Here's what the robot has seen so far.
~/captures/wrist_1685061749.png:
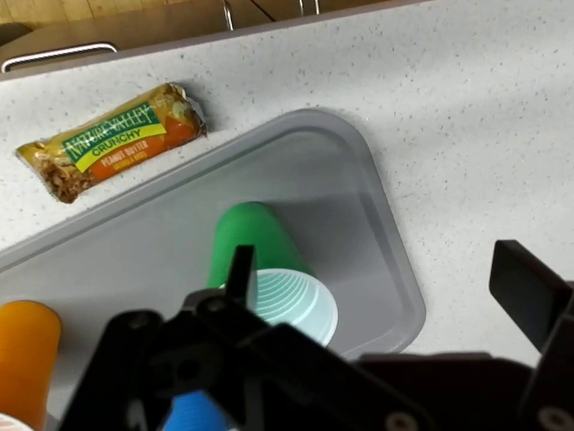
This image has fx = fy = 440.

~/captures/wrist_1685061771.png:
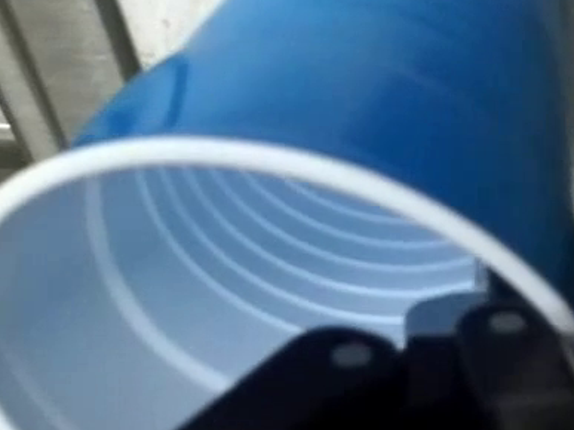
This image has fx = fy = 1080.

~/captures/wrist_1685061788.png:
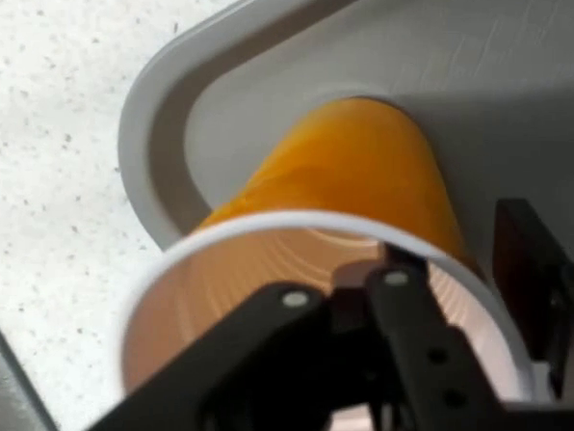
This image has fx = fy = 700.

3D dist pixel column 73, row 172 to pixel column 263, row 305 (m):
0.18
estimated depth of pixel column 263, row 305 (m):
0.12
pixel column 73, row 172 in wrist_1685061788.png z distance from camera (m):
0.28
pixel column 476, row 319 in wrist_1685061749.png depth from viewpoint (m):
0.50
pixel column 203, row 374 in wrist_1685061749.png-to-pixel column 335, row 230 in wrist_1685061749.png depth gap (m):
0.30
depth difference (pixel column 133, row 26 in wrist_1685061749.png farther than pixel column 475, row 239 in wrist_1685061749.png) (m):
0.38
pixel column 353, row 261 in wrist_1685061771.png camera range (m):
0.21
